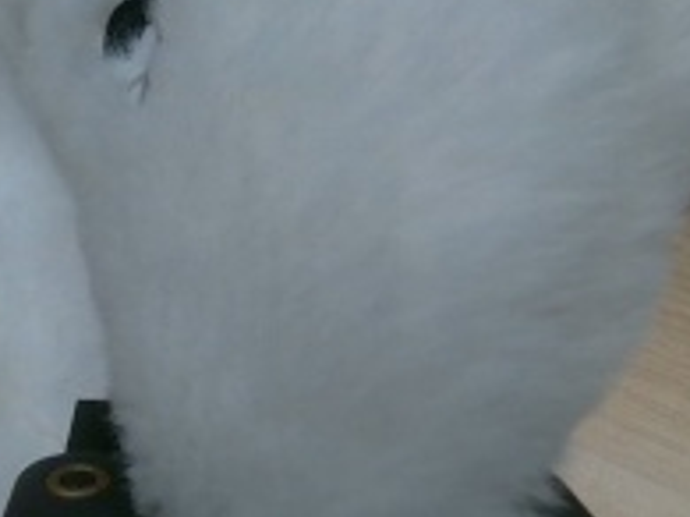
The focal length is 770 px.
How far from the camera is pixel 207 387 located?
2.85 inches

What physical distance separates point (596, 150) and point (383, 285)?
0.74 inches

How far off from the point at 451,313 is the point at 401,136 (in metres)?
0.01

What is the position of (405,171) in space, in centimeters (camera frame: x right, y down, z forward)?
(0.4, -0.7, 6.4)

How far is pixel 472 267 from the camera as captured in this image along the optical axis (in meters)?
0.06

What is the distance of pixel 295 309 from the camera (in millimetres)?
68

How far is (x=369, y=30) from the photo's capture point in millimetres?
65

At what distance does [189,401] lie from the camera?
0.07 metres

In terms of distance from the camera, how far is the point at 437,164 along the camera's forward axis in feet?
0.21

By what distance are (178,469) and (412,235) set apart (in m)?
0.03

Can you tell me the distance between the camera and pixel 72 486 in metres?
0.07

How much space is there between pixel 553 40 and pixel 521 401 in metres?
0.03

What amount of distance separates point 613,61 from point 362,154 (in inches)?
0.76

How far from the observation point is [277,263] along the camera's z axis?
0.07 meters

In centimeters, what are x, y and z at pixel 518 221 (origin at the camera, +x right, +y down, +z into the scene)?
(1.3, -0.3, 6.4)

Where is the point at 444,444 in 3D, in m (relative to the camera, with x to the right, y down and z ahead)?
(0.008, 0.015, 0.066)

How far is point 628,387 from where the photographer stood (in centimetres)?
22.6

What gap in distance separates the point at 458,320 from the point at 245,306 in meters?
0.02
